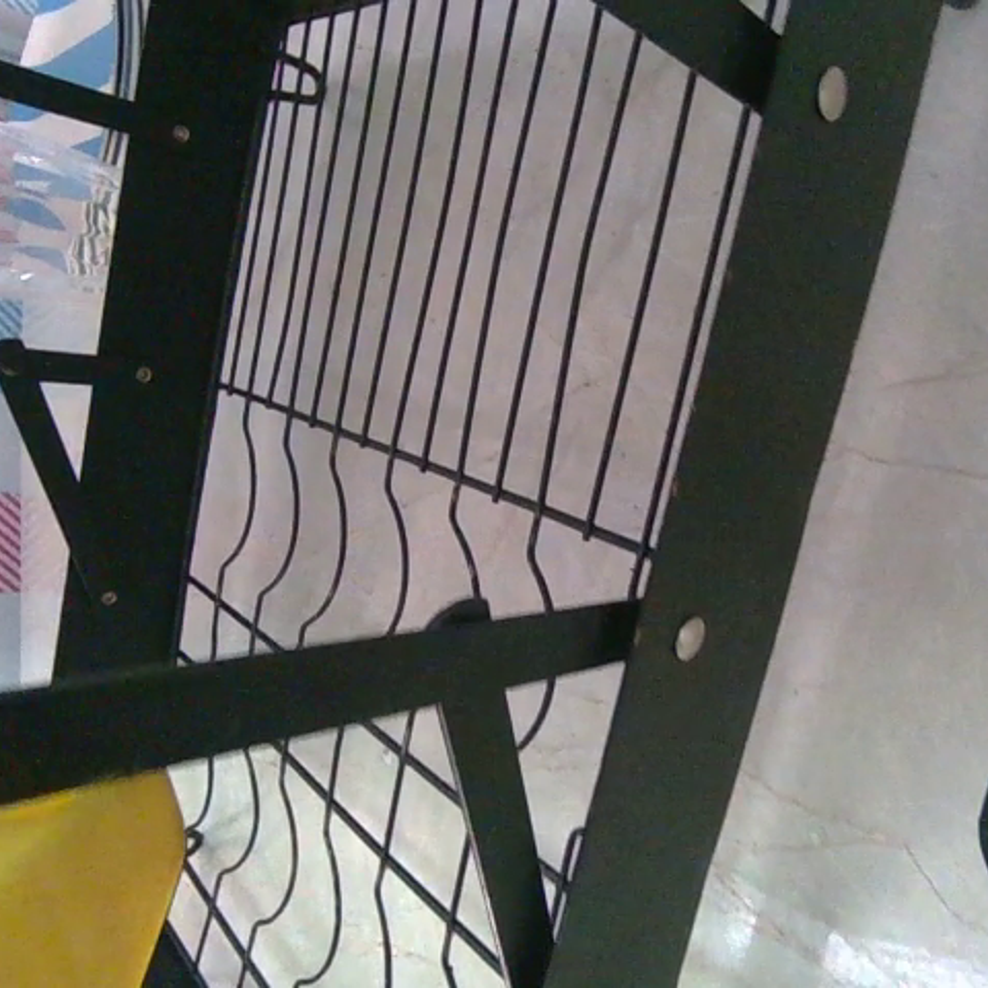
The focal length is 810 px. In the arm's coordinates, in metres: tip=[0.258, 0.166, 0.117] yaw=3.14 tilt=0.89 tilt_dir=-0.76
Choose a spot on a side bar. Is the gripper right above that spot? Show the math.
Side bar: at (822, 184)
Going straight down, the gripper lands at: (917, 697)
Error right in the picture ≈ 0.010 m, after correcting for the viewing angle (in raw pixels, the point is left of the landing spot)
Error up in the picture ≈ 0.090 m
Picture right, in the arm's axes = (cos(yaw), sin(yaw)) = (cos(3.14), sin(3.14)) = (-1.000, 0.002)
Picture up, in the arm's axes = (-sin(yaw), cos(yaw)) = (-0.002, -1.000)
Move = error right × picture right + error up × picture up = 0.010 × (-1.000, 0.002) + 0.090 × (-0.002, -1.000) = (-0.010, -0.090) m
Goal = tip + move = (0.258, 0.166) + (-0.010, -0.090) = (0.248, 0.076) m
Distance to move = √((-0.010)² + (-0.090)²) = 0.091 m
Lined up (within 0.02 m)? 0.091 ≥ 0.02, so no
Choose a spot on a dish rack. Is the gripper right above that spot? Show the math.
Dish rack: at (488, 287)
Going straight down, the gripper lands at: (917, 697)
Error right in the picture ≈ -0.130 m
Error up in the picture ≈ 0.123 m
Picture right, in the arm's axes = (cos(yaw), sin(yaw)) = (cos(3.14), sin(3.14)) = (-1.000, 0.002)
Picture up, in the arm's axes = (-sin(yaw), cos(yaw)) = (-0.002, -1.000)
Move = error right × picture right + error up × picture up = -0.130 × (-1.000, 0.002) + 0.123 × (-0.002, -1.000) = (0.130, -0.123) m
Goal = tip + move = (0.258, 0.166) + (0.130, -0.123) = (0.388, 0.043) m
Distance to move = √(0.130² + (-0.123)²) = 0.179 m
Lined up (within 0.02 m)? 0.179 ≥ 0.02, so no
